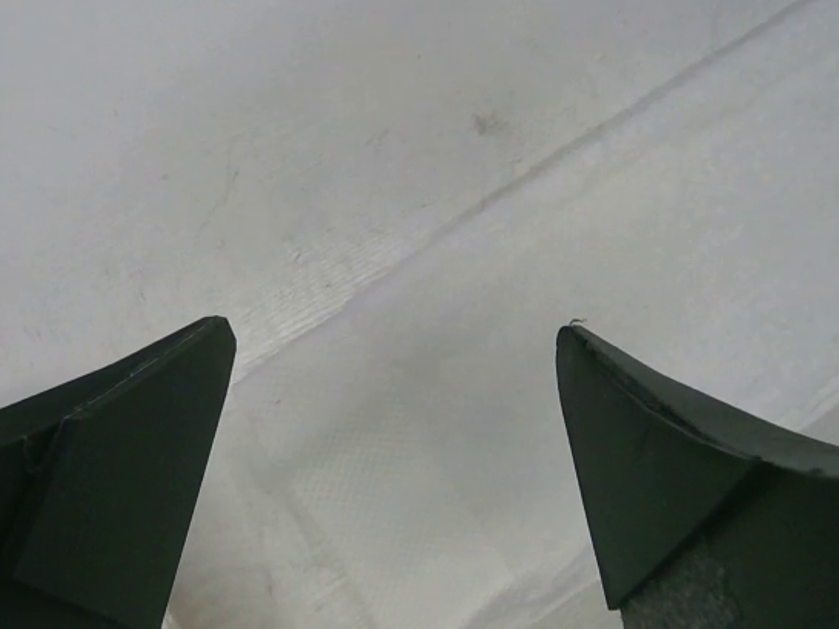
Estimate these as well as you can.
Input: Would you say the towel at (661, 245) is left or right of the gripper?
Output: Right.
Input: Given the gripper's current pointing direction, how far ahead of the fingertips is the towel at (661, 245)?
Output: 14.9 centimetres.
